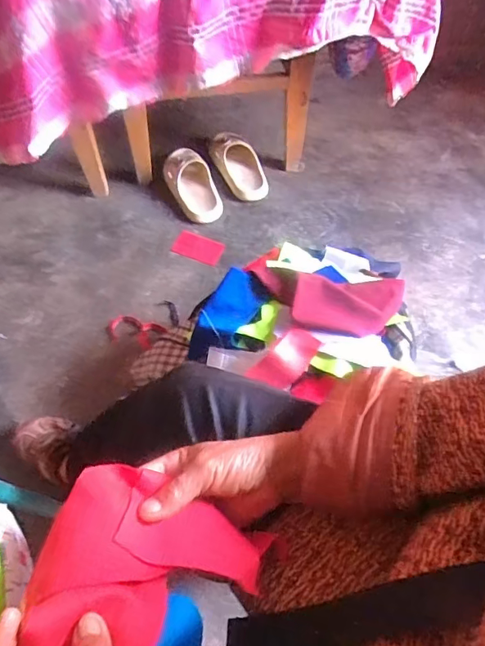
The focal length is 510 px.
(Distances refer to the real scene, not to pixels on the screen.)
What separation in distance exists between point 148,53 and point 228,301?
41.2 centimetres

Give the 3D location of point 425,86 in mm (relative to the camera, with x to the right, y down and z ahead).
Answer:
(469, -605, 1280)

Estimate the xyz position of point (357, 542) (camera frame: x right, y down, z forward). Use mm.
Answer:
(85, 163, 377)

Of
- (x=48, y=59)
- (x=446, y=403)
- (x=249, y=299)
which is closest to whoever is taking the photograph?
(x=446, y=403)

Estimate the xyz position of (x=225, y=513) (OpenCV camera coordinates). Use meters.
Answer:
(-0.013, 0.148, 0.395)

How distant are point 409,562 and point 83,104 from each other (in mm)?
842

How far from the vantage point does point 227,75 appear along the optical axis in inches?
32.01

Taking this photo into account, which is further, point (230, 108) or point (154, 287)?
point (230, 108)

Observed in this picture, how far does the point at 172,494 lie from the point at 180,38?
671 mm

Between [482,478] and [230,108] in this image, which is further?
[230,108]

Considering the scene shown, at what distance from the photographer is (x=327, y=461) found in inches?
14.41

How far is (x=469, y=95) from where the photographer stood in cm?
132.5

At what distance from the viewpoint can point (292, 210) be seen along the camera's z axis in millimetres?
1107

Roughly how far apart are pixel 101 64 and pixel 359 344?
58.9 centimetres

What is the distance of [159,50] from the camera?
775 millimetres

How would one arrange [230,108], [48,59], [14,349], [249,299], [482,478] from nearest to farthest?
[482,478] < [249,299] < [48,59] < [14,349] < [230,108]

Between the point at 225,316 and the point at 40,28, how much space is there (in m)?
0.514

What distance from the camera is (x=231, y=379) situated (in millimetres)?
472

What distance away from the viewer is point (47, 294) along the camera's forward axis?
3.224 ft

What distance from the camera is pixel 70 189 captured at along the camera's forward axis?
1152mm

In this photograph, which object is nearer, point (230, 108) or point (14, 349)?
point (14, 349)

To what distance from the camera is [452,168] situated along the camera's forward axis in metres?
1.211

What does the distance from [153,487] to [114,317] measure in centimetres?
63.0
